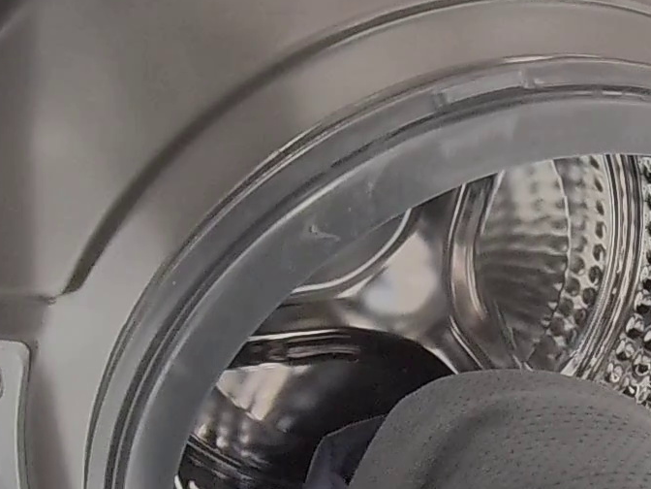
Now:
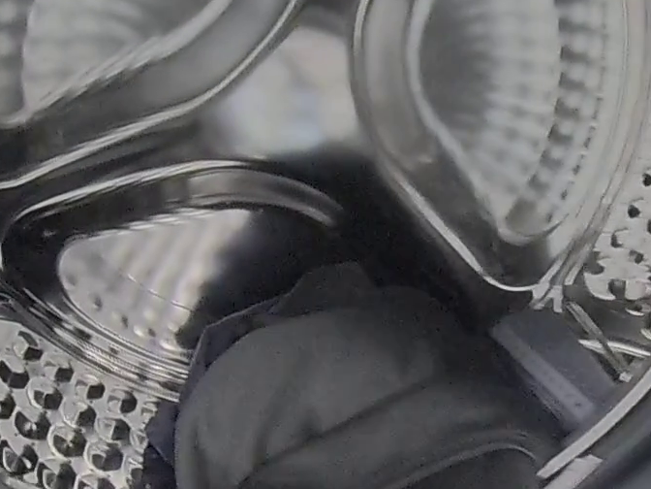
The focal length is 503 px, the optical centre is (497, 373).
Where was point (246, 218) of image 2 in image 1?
[347, 367]
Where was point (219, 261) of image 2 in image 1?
[321, 398]
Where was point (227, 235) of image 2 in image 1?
[330, 378]
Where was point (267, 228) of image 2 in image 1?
[352, 370]
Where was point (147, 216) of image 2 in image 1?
[267, 362]
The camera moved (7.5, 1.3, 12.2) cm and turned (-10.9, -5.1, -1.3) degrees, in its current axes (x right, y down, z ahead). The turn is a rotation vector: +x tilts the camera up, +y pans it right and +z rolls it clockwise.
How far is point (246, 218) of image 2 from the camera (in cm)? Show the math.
Match in image 1: (347, 367)
Lens distortion: too large to triangulate
Estimated depth: about 30.3 cm
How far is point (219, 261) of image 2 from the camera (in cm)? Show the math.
Match in image 1: (321, 398)
Lens distortion: too large to triangulate
Estimated depth: about 31.5 cm
